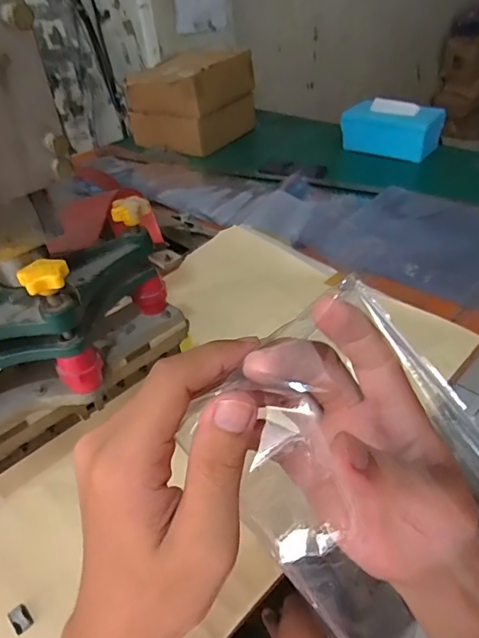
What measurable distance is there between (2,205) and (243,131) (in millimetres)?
1198

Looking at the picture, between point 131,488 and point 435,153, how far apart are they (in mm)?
1295

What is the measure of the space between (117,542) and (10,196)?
0.904 feet

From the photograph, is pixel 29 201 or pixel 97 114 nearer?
pixel 29 201

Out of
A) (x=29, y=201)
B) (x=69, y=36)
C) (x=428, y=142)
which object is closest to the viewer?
(x=29, y=201)

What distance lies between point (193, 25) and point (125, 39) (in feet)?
1.027

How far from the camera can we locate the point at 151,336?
0.512 metres

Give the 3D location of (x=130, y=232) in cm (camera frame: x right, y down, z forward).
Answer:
(-10.9, -8.6, 46.9)

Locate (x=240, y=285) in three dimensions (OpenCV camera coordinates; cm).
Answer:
(0.2, -5.6, 78.8)

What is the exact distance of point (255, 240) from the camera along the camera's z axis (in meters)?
0.844

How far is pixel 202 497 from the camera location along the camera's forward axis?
0.546 ft

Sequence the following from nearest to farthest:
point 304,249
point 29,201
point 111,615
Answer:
1. point 111,615
2. point 29,201
3. point 304,249

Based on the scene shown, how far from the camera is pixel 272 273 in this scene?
80.1 centimetres

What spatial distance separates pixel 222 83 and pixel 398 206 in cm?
67.8

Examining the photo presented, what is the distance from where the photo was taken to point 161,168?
132.7cm

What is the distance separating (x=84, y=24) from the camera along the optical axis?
1834 mm

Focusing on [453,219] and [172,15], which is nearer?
[453,219]

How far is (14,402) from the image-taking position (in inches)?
17.16

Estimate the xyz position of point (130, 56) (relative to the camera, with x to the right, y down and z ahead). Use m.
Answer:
(-0.464, -1.114, 1.998)

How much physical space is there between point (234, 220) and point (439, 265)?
0.405 metres

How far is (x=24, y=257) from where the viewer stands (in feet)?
1.286

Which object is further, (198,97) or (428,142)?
(198,97)

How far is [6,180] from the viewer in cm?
33.8
